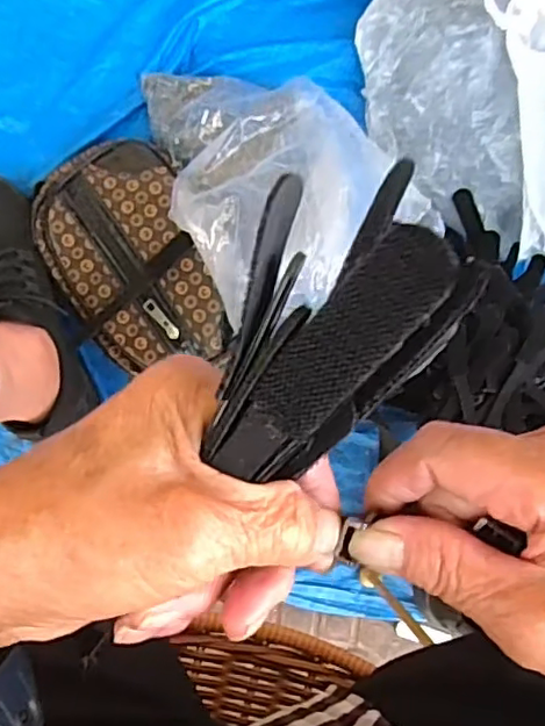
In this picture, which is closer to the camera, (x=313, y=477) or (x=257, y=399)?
(x=257, y=399)

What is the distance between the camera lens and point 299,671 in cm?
40.2

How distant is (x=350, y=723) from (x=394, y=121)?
0.513 metres

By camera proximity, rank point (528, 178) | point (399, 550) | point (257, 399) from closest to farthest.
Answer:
point (257, 399) → point (399, 550) → point (528, 178)

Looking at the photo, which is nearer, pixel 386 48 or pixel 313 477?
pixel 313 477

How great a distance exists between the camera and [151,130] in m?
0.649

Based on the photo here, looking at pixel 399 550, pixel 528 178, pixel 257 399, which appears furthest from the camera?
pixel 528 178

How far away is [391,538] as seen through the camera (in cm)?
20.0

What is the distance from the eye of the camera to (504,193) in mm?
631

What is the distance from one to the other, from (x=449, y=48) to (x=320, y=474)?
50.2 cm

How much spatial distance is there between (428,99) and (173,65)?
9.26 inches

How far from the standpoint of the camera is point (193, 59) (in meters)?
0.673

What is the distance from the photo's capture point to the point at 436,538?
7.72 inches

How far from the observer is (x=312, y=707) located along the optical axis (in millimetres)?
329

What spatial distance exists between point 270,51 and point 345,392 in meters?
0.592

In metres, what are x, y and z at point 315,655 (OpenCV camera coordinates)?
(0.026, 0.180, 0.398)

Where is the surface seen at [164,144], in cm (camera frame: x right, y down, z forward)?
(-9.6, -18.9, 63.9)

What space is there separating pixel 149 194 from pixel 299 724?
1.475 feet

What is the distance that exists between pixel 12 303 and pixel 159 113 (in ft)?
0.724

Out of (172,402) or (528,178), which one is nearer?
(172,402)

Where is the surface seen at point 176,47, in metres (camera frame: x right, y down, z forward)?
(-0.088, -0.283, 0.670)

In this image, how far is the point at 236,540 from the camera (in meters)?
0.169

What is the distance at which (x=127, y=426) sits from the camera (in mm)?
177
